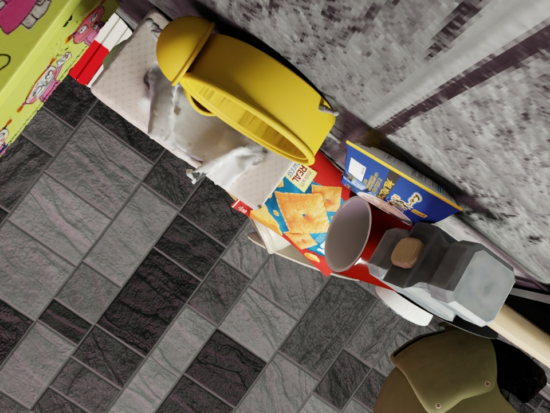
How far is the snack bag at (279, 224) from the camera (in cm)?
58.1
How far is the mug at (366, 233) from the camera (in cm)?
50.3
